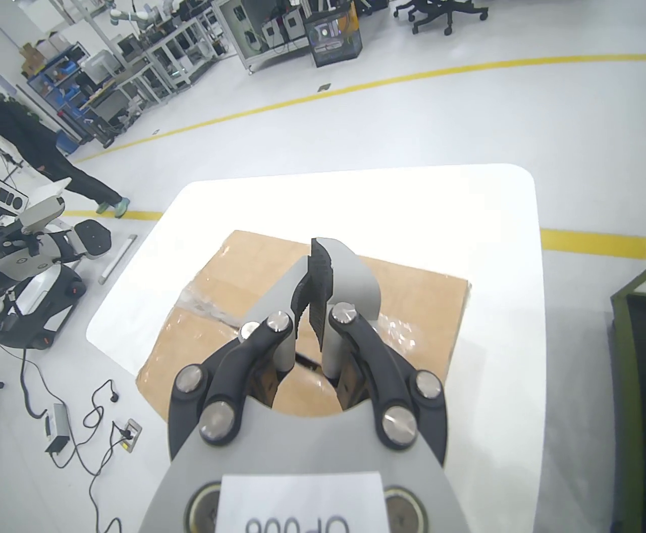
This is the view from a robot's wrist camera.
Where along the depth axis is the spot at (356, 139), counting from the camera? 1.67 m.
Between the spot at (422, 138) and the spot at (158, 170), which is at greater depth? The spot at (158, 170).
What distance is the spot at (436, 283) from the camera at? 0.21 m.
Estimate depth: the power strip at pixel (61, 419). 1.24 m.
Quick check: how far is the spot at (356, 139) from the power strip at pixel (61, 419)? 2.48 m.
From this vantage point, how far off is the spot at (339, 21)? 2.18 m.
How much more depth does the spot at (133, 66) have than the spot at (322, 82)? 1.44 m.
